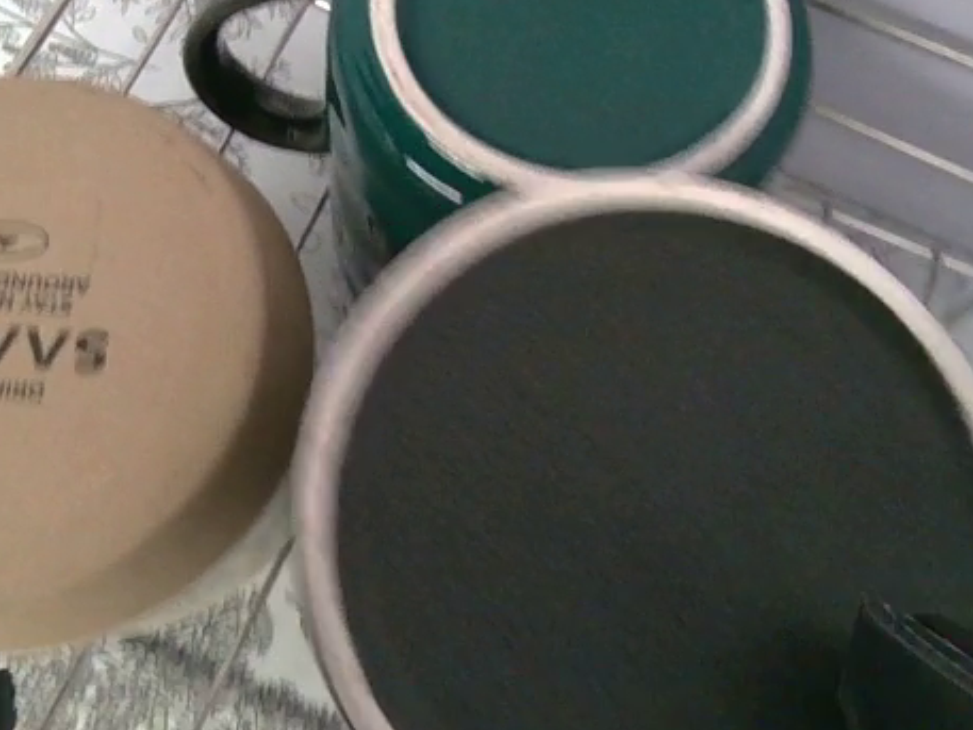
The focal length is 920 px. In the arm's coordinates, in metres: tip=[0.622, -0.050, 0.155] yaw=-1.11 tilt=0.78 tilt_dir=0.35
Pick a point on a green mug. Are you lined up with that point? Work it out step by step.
Green mug: at (575, 15)
Going straight down, the gripper lands at: (446, 678)
Gap right in the image ≈ 0.024 m
Gap up in the image ≈ 0.100 m
Image right, in the arm's axes = (cos(yaw), sin(yaw)) = (cos(-1.11), sin(-1.11)) = (0.445, -0.896)
Image up, in the arm's axes = (-sin(yaw), cos(yaw)) = (0.896, 0.445)
Move = gap right × image right + gap up × image up = 0.024 × (0.445, -0.896) + 0.100 × (0.896, 0.445) = (0.100, 0.023) m
New position = tip + move = (0.622, -0.050) + (0.100, 0.023) = (0.722, -0.027) m
Length of the move = √(0.100² + 0.023²) = 0.103 m
Lined up (within 0.02 m)? 0.103 ≥ 0.02, so no
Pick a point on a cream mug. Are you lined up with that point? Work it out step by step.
Cream mug: at (1, 356)
Going straight down, the gripper lands at: (446, 678)
Gap right in the image ≈ -0.061 m
Gap up in the image ≈ 0.043 m
Image right, in the arm's axes = (cos(yaw), sin(yaw)) = (cos(-1.11), sin(-1.11)) = (0.445, -0.896)
Image up, in the arm's axes = (-sin(yaw), cos(yaw)) = (0.896, 0.445)
Move = gap right × image right + gap up × image up = -0.061 × (0.445, -0.896) + 0.043 × (0.896, 0.445) = (0.011, 0.074) m
New position = tip + move = (0.622, -0.050) + (0.011, 0.074) = (0.633, 0.024) m
Length of the move = √(0.011² + 0.074²) = 0.075 m
Lined up (within 0.02 m)? 0.075 ≥ 0.02, so no
